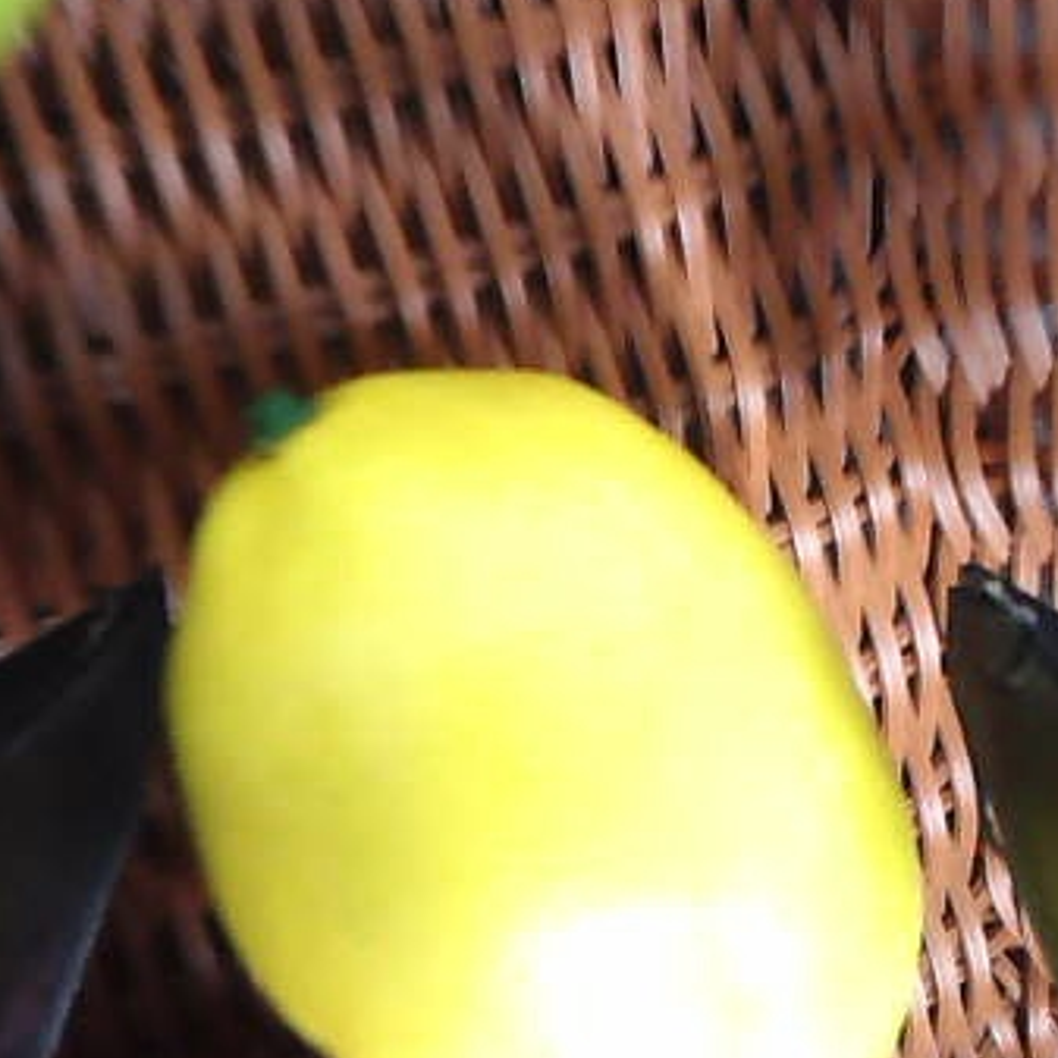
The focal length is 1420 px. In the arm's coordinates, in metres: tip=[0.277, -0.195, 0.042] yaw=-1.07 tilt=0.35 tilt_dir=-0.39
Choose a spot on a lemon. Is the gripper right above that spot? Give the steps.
Lemon: pixel (541, 773)
Spot straight below the gripper: (563, 619)
Error right in the picture ≈ -0.009 m
Error up in the picture ≈ -0.002 m
Picture right, in the arm's axes = (cos(yaw), sin(yaw)) = (cos(-1.07), sin(-1.07)) = (0.480, -0.877)
Picture up, in the arm's axes = (-sin(yaw), cos(yaw)) = (0.877, 0.480)
Move = error right × picture right + error up × picture up = -0.009 × (0.480, -0.877) + (-0.002) × (0.877, 0.480) = (-0.006, 0.007) m
Goal = tip + move = (0.277, -0.195) + (-0.006, 0.007) = (0.271, -0.188) m
Length of the move = √((-0.006)² + 0.007²) = 0.009 m
Lined up (within 0.02 m)? 0.009 < 0.02, so yes
